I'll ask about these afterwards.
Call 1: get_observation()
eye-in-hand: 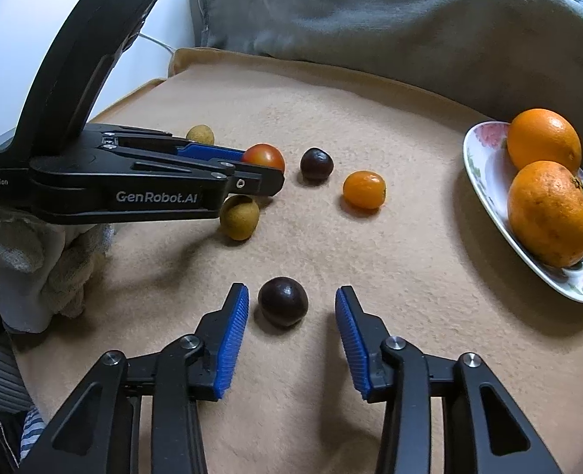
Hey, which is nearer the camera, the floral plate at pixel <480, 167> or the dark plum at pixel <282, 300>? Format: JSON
{"answer": "dark plum"}

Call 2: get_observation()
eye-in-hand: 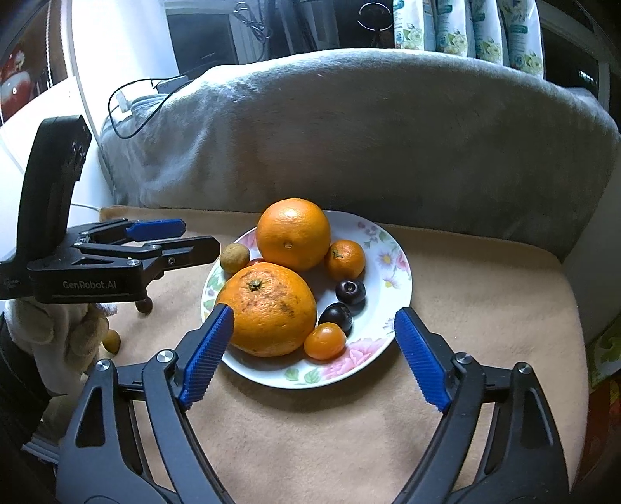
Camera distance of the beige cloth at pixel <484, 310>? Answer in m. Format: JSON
{"answer_m": 0.162}

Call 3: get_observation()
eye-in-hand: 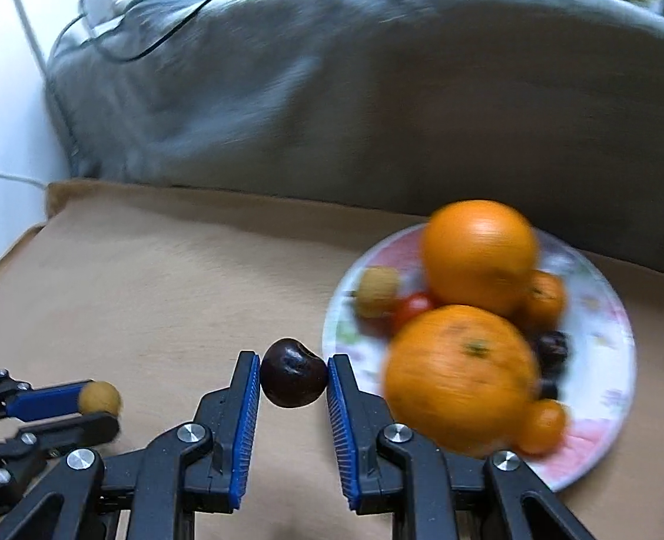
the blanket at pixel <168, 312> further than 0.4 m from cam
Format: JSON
{"answer": false}

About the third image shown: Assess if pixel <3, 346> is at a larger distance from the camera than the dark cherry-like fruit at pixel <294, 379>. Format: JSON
{"answer": true}

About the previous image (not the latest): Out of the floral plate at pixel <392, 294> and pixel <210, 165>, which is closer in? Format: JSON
{"answer": "floral plate at pixel <392, 294>"}

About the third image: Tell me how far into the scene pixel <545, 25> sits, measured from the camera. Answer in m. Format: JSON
{"answer_m": 0.135}

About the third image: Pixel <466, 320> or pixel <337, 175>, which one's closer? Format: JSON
{"answer": "pixel <466, 320>"}

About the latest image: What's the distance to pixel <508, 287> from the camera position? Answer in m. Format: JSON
{"answer_m": 0.159}

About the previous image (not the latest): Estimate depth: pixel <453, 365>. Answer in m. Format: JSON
{"answer_m": 0.064}

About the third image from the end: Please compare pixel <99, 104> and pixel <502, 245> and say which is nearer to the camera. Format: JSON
{"answer": "pixel <502, 245>"}

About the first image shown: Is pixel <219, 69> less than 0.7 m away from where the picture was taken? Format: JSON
{"answer": true}

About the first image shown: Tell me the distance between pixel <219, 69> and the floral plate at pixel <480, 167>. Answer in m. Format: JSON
{"answer_m": 0.367}

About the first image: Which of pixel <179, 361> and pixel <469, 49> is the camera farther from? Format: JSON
{"answer": "pixel <469, 49>"}

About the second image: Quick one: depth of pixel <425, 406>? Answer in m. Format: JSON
{"answer_m": 0.125}

